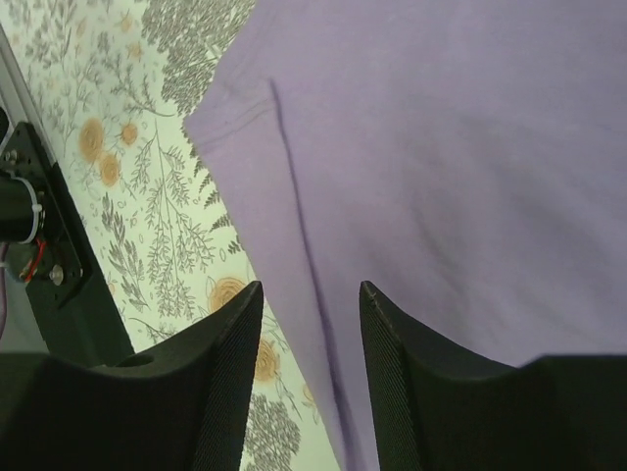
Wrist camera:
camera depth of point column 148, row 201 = 307 mm
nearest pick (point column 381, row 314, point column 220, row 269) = point column 381, row 314
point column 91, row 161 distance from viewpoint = 347 mm
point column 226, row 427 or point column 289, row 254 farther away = point column 289, row 254
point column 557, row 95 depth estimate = 168 mm
